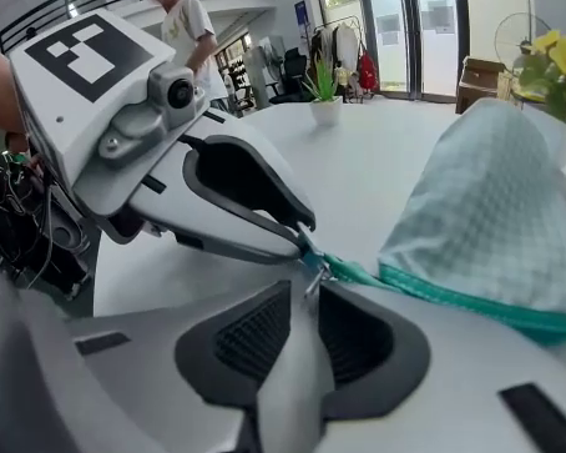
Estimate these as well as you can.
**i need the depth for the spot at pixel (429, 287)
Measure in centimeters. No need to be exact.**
8 cm

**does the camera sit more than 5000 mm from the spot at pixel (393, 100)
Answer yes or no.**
no

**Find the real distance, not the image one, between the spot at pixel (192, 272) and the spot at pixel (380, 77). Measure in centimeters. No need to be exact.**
378 cm

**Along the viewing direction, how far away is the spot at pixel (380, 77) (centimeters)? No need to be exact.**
232 cm

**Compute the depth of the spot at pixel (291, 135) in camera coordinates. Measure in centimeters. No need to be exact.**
32 cm

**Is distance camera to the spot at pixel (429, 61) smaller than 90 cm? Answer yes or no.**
no

